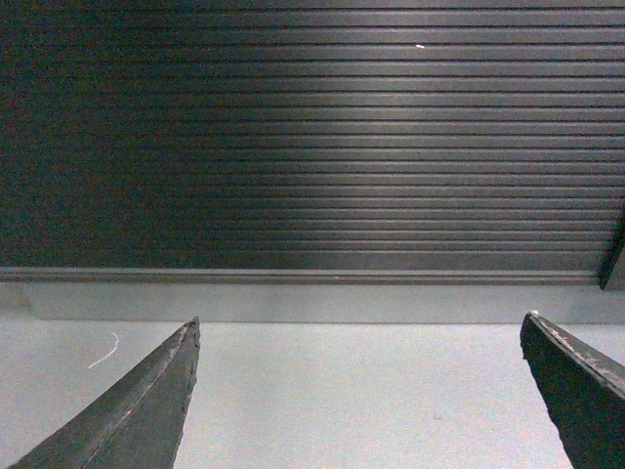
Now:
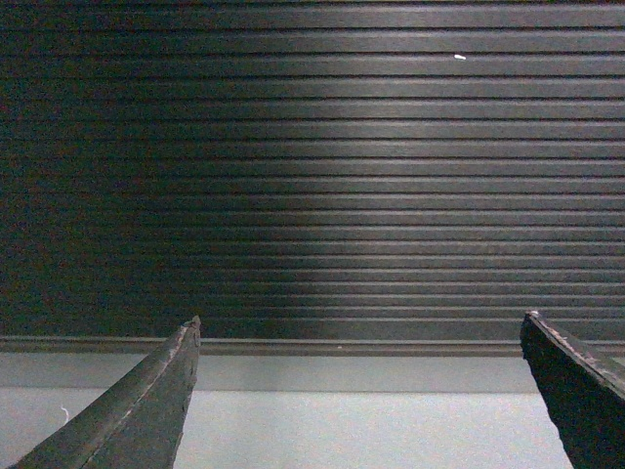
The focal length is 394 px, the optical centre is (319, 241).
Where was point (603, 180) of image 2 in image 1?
[531, 137]
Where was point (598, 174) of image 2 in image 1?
[527, 132]
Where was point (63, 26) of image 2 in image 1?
[147, 26]
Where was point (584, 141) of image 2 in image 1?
[515, 107]
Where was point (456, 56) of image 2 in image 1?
[420, 45]
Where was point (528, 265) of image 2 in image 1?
[482, 205]
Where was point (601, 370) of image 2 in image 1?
on the gripper
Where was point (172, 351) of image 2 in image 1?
on the gripper
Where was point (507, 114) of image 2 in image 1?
[458, 87]
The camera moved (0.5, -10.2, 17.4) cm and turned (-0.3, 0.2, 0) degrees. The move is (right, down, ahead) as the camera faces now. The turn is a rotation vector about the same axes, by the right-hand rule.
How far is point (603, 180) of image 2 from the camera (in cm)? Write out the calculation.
Same point in image 1: (531, 137)
Lens distortion: small
Without the rotation = (531, 137) rotated by (0.3, -0.2, 0) degrees = (530, 135)
Parallax in x = 530 − 603 = -73 px
Pixels from centre = 530 − 319 = 211 px
Depth = (focal length × move right − pixels from centre × move ahead) / parallax = (394 × 0.5 − 211 × 17.4) / (-73) = (197 − 3671.4) / (-73) = -3474.4 / (-73) = 47.6 cm
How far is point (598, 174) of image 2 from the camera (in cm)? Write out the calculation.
Same point in image 1: (527, 132)
Lens distortion: small
Without the rotation = (527, 132) rotated by (0.3, -0.2, 0) degrees = (526, 130)
Parallax in x = 526 − 598 = -72 px
Pixels from centre = 526 − 319 = 207 px
Depth = (focal length × move right − pixels from centre × move ahead) / parallax = (394 × 0.5 − 207 × 17.4) / (-72) = (197 − 3601.8) / (-72) = -3404.8 / (-72) = 47.3 cm
